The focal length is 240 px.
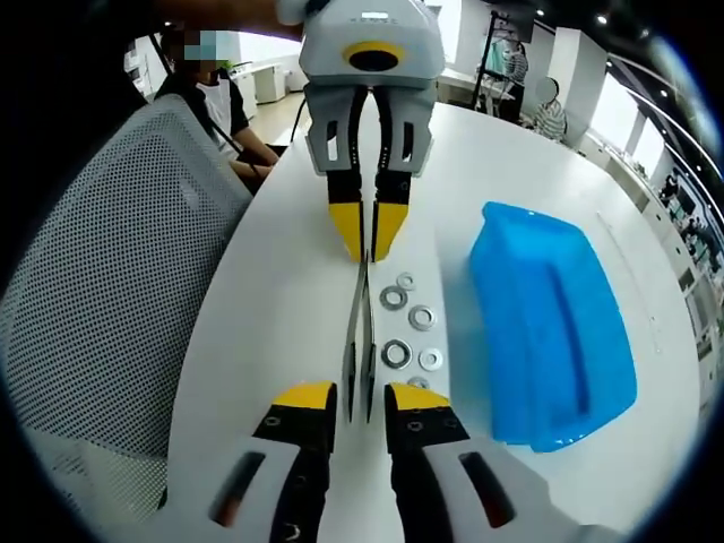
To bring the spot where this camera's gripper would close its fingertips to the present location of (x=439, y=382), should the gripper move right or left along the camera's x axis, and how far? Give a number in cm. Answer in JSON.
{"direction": "right", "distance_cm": 4.3}

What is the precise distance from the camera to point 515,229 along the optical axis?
0.551 feet

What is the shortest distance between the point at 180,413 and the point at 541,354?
26.3 cm

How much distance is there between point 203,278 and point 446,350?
21.4cm

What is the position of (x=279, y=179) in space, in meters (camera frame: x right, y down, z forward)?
(-0.098, -0.113, 0.251)

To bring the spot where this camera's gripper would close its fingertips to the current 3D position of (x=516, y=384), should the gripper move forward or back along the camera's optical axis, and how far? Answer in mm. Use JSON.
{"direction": "back", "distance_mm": 24}

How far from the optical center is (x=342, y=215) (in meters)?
0.15

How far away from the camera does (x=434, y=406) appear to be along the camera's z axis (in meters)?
0.08

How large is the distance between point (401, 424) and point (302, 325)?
99 millimetres

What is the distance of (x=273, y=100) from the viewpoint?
9.439 ft

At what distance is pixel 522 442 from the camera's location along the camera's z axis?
8.1 cm

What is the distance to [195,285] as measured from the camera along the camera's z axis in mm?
178

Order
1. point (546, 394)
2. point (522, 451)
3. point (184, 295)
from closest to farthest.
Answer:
point (522, 451)
point (546, 394)
point (184, 295)

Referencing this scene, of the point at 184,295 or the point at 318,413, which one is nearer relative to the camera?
the point at 318,413

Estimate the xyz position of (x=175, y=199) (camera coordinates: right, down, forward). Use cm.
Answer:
(-16.8, -6.8, 15.6)

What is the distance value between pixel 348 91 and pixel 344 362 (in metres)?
0.17

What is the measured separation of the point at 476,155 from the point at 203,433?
1.551 ft

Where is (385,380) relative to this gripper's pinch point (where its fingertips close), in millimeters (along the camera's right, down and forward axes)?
(9, 1, 8)

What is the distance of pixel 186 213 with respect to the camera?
0.555 feet

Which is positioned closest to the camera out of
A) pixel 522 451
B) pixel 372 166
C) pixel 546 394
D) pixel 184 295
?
pixel 522 451

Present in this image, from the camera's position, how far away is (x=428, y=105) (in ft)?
0.39

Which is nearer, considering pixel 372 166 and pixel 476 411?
pixel 476 411

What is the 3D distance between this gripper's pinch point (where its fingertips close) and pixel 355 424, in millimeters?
26

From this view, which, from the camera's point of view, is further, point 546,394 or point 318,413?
point 546,394

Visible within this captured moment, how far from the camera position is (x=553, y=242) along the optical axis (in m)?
0.17

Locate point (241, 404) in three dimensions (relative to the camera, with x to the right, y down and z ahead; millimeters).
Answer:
(-75, 79, 117)

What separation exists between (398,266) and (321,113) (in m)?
0.12
